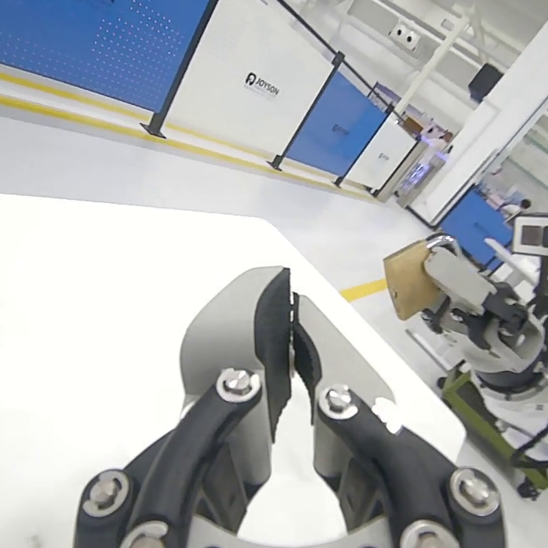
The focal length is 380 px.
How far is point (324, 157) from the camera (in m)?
4.249
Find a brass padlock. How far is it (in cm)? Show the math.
Location: (407, 281)
Edges: (402, 248), (423, 311)
Size in the image = √((423 − 402)² + (311 − 248)²) = 66 px
Actual size ≈ 4.7 cm
Depth = focal length × actual size ÷ size in the image = 380 × 4.7 ÷ 66 = 27.1 cm
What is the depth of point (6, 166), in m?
1.388
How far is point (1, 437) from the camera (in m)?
0.253
